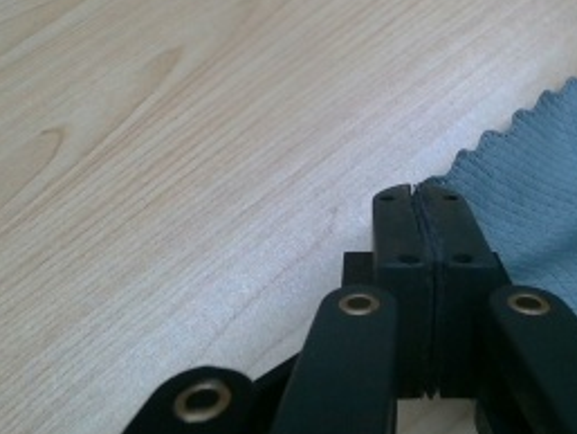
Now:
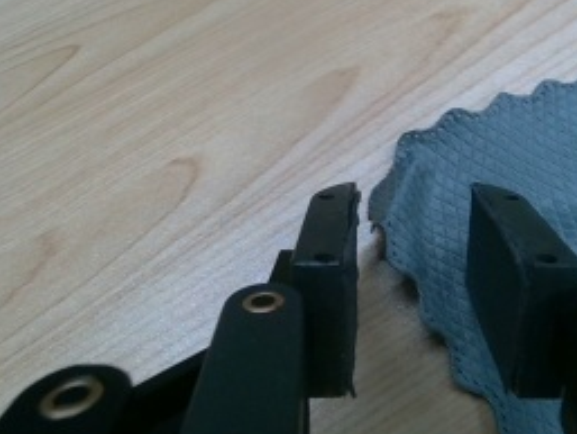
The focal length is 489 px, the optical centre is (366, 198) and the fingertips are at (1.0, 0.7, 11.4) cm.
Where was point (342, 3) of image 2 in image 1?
[170, 1]
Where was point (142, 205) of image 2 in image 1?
[20, 166]
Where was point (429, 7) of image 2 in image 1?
out of view
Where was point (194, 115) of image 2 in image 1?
[58, 96]
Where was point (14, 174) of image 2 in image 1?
out of view
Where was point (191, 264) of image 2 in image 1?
[62, 201]
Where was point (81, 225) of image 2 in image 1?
out of view
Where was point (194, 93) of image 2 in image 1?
[56, 80]
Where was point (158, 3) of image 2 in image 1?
[22, 16]
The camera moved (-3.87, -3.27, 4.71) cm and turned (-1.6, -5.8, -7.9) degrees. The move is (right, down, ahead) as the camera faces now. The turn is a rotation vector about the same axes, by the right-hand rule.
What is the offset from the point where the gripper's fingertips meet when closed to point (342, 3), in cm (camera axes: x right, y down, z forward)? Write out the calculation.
Same point in image 1: (170, 1)
Lens distortion: small
With the camera's turn undone = (170, 1) rotated by (1.6, 5.8, 7.9) degrees = (252, -30)
Shift in x = 252 - 342 = -90 px
Pixels from centre = 252 - 366 = -114 px
Depth = (focal length * move right - pixels from centre * move ahead) / shift = (489 * (-3.87) - (-114) * 4.71) / (-90) = (-1892.43 - (-536.94)) / (-90) = -1355.49 / (-90) = 15.1 cm
Right of the camera = (x - centre x) * depth / focal length = (342 - 366) * 15.1 / 489 = -0.7 cm
Down from the camera = (y - centre y) * depth / focal length = (3 - 198) * 15.1 / 489 = -6.0 cm
From the fingertips = (right, down, depth) - fingertips = (-0.7, -6.0, 15.1) - (1.0, 0.7, 11.4) = (-1.7, -6.7, 3.7) cm
Between the fingers? no
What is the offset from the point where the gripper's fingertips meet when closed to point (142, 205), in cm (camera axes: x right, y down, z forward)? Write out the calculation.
Same point in image 1: (20, 166)
Lens distortion: small
With the camera's turn undone = (20, 166) rotated by (1.6, 5.8, 7.9) degrees = (96, 113)
Shift in y = 113 - 205 = -92 px
Pixels from centre = 113 - 198 = -85 px
Depth = (focal length * move down - pixels from centre * move ahead) / shift = (489 * (-3.27) - (-85) * 4.71) / (-92) = (-1599.03 - (-400.35)) / (-92) = -1198.68 / (-92) = 13.0 cm
Right of the camera = (x - centre x) * depth / focal length = (142 - 366) * 13.0 / 489 = -6.0 cm
Down from the camera = (y - centre y) * depth / focal length = (205 - 198) * 13.0 / 489 = 0.2 cm
From the fingertips = (right, down, depth) - fingertips = (-6.0, 0.2, 13.0) - (1.0, 0.7, 11.4) = (-7.0, -0.5, 1.6) cm
Between the fingers? no
